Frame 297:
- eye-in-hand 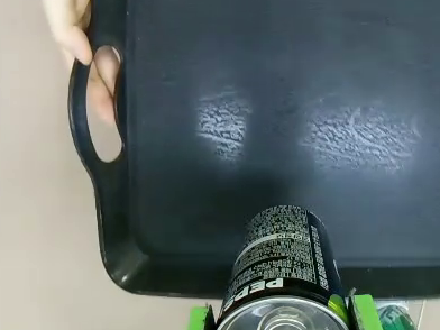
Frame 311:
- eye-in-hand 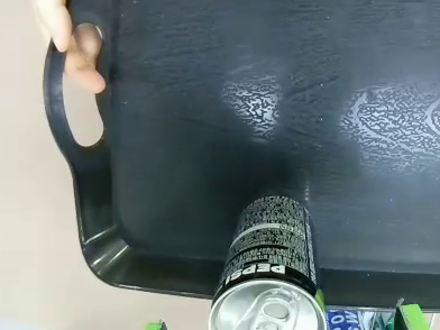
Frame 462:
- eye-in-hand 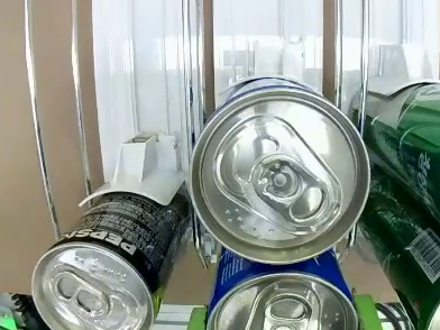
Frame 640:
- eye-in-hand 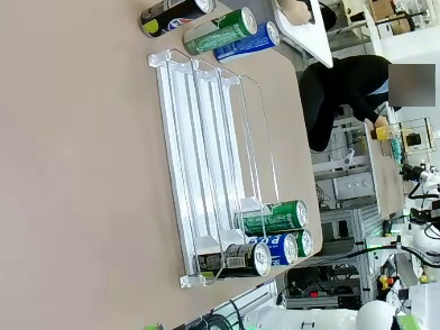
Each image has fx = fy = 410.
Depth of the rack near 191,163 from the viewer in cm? About 68.0cm
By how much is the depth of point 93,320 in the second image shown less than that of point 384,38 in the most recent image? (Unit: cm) 319.2cm
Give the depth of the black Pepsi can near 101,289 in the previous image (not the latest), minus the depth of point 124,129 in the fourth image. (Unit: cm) -42.3cm
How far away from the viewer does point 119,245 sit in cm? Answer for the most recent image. About 52.5cm
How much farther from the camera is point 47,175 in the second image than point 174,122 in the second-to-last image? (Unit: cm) 26.8cm
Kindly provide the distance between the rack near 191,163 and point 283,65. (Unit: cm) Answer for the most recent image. About 58.7cm
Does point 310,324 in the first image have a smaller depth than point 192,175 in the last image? Yep
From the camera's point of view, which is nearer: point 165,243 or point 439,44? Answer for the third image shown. Point 165,243
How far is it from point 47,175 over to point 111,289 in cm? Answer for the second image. About 18.4cm
